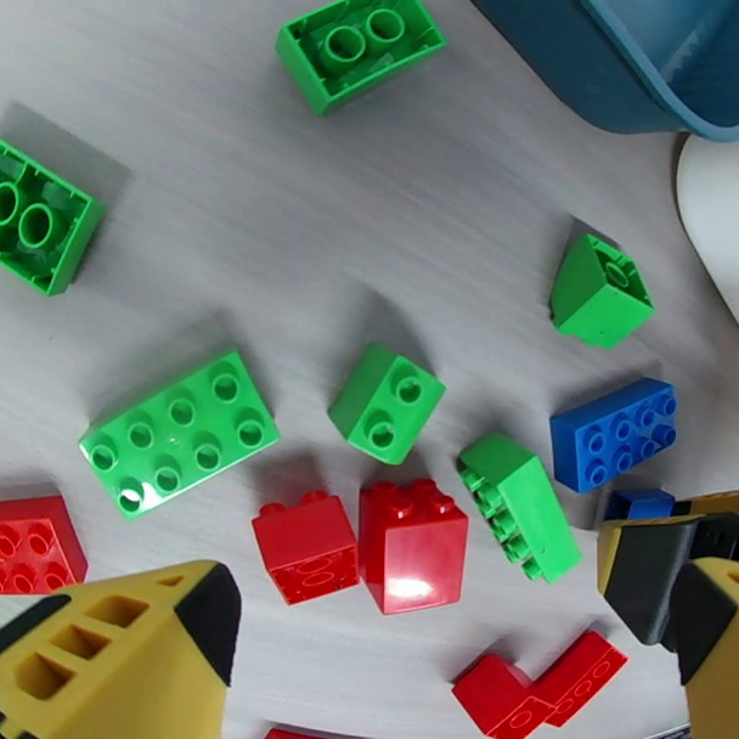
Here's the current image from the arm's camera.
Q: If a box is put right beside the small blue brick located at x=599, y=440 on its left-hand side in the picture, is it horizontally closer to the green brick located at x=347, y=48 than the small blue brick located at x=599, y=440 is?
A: Yes.
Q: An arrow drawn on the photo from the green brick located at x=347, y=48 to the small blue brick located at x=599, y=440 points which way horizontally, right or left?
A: Right.
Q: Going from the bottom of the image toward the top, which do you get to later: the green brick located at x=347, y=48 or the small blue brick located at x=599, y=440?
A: The green brick.
